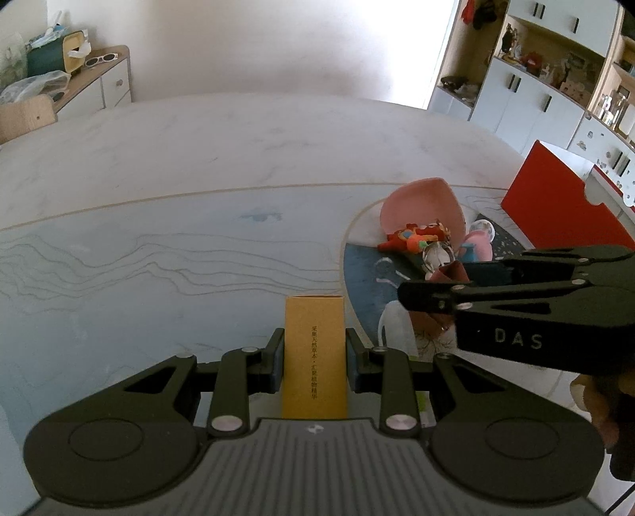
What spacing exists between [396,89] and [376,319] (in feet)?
4.165

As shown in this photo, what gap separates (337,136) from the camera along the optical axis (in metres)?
0.368

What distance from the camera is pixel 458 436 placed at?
50mm

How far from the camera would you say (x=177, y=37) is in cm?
70.7

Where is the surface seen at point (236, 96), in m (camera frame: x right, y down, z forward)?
(-0.133, -0.290, 0.431)

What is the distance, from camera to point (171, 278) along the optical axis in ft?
0.620

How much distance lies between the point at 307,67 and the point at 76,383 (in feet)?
3.870

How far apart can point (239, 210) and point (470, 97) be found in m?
2.820

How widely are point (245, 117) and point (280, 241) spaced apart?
0.248 m

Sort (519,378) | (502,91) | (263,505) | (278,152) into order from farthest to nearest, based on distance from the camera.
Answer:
(502,91), (278,152), (519,378), (263,505)

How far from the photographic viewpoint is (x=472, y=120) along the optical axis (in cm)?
211.5

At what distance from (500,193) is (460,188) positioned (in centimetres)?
8.6

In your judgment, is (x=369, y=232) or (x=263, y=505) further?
(x=369, y=232)

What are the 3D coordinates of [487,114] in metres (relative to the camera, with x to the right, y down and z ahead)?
(1.438, -1.279, 1.929)

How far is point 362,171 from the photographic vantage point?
0.317 metres

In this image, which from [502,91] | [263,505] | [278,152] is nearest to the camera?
[263,505]

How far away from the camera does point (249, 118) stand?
37.3cm

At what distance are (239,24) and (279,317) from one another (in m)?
1.059

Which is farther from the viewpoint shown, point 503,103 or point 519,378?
point 503,103

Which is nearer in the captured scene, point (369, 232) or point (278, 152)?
point (369, 232)

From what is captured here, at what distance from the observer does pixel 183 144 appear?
30.8 centimetres

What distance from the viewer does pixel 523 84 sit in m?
1.491

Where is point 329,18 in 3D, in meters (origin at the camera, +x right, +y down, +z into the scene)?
(0.054, -0.911, 0.800)
